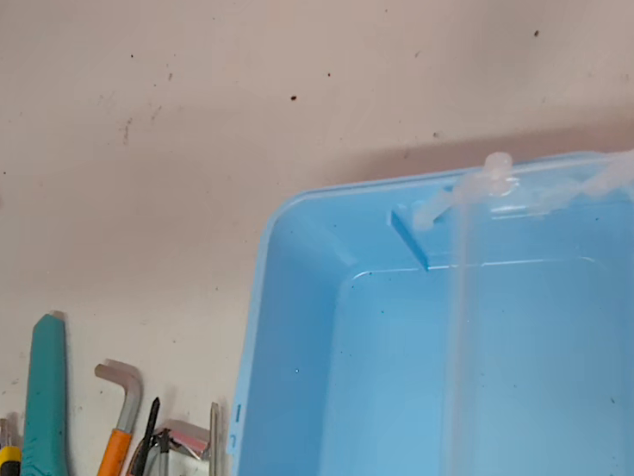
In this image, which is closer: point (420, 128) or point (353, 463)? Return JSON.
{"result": "point (353, 463)"}
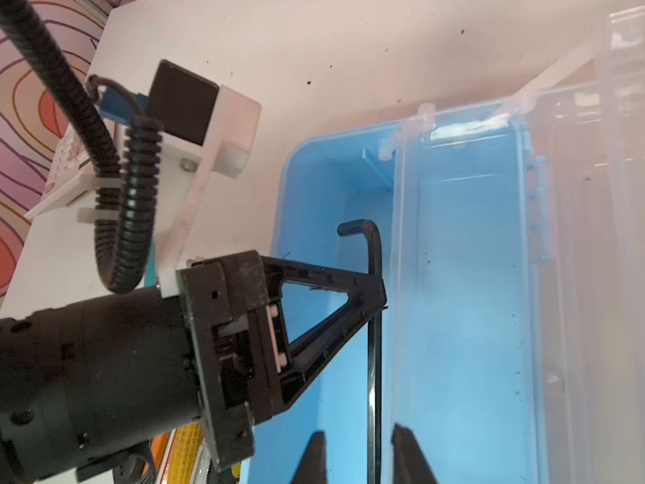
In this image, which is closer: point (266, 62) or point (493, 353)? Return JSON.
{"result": "point (493, 353)"}
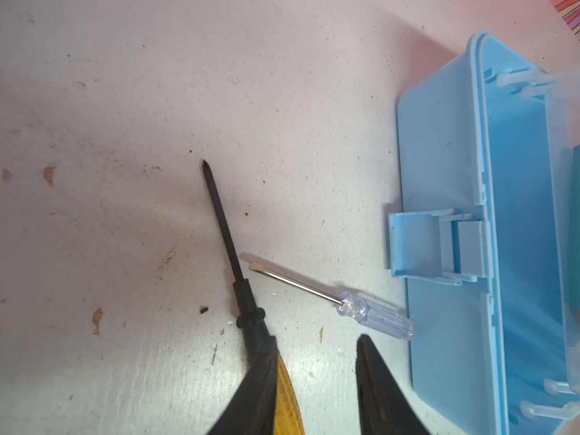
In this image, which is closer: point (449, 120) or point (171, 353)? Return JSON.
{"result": "point (171, 353)"}
